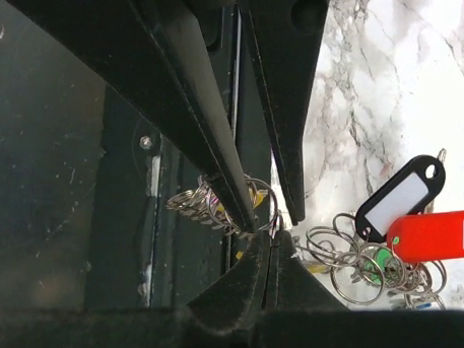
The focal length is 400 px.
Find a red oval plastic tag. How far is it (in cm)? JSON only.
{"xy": [435, 234], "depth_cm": 17.3}
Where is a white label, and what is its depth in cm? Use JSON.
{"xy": [399, 196], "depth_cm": 17.6}
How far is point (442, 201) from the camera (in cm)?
29.3
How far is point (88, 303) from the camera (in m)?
0.337
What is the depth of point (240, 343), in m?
0.054
